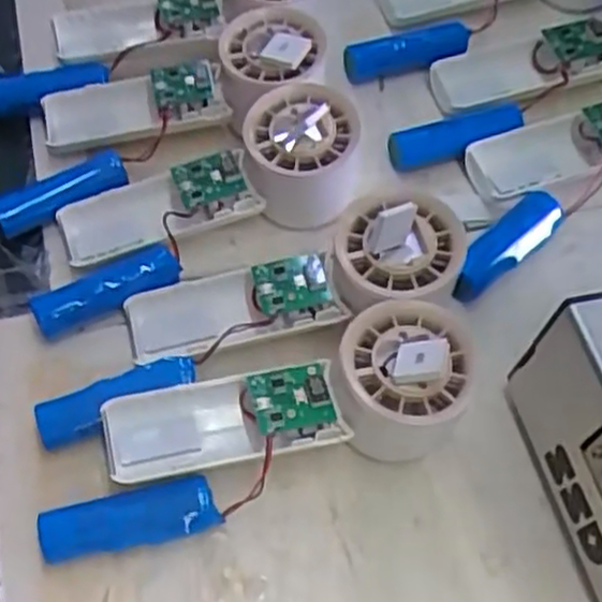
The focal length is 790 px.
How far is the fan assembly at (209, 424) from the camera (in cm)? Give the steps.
Endpoints: (38, 515), (471, 366)
Real size ≈ 19.5 cm
Size in the image = √((471 - 38)² + (515 - 366)²) = 458 px
Distance from the camera = focal length · real size / size in the image = 790 · 19.5 / 458 = 33.6 cm
